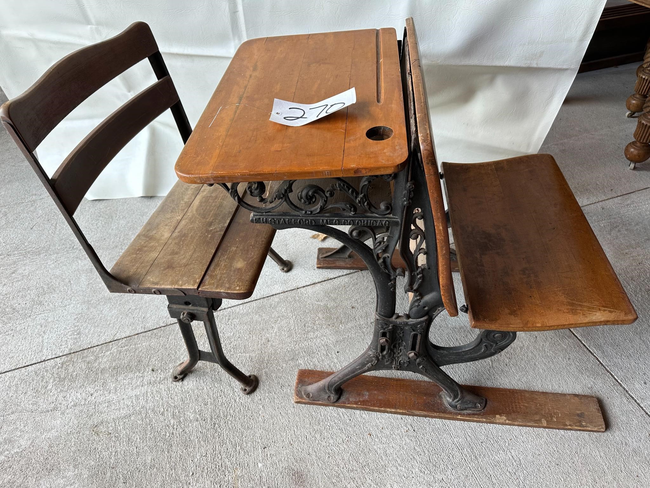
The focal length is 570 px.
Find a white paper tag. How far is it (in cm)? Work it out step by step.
Pixel: (309, 109)
Endpoints: (269, 119), (356, 99)
Span in the image = sqrt((356 - 269)^2 + (119 - 99)^2) = 89 px
Actual span ≈ 14.9 cm
Distance from the camera = focal length * actual span / span in the image = 570 * 14.9 / 89 = 95.4 cm
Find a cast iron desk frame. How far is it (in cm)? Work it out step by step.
Pixel: (381, 246)
Endpoints: (332, 178), (459, 410)
Span in the image = sqrt((459 - 332)^2 + (410 - 178)^2) = 264 px
Actual span ≈ 45.9 cm
Distance from the camera = focal length * actual span / span in the image = 570 * 45.9 / 264 = 99.1 cm
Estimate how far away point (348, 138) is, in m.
0.892
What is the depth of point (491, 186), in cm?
119.2
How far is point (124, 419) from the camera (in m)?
1.264
